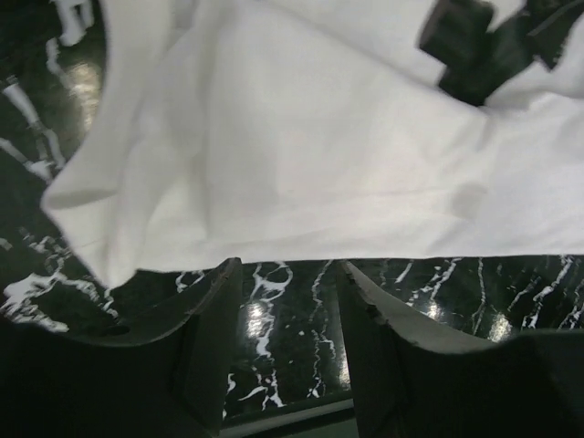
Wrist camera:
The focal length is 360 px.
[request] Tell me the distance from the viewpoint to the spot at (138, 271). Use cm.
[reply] 21.2 cm.
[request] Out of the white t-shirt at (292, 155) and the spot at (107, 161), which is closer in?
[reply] The spot at (107, 161).
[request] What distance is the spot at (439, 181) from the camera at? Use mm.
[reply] 236 mm.
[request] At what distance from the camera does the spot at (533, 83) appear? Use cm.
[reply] 23.2 cm.
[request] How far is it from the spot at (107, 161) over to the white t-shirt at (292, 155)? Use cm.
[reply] 9.3 cm.
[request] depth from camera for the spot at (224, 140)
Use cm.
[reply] 17.7 cm.
